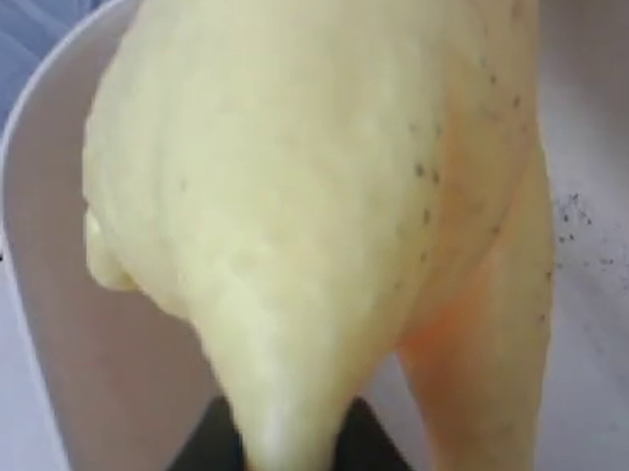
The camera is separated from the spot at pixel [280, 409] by 94 mm.
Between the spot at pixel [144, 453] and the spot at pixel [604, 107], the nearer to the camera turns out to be the spot at pixel [144, 453].
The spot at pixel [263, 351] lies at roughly 94 mm from the camera.
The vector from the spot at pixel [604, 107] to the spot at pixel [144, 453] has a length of 171 mm.
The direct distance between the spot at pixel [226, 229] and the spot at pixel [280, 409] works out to 21 mm.
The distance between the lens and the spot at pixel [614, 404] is 280 mm.
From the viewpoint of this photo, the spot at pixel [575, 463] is 276 mm away.
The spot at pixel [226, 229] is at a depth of 96 mm.
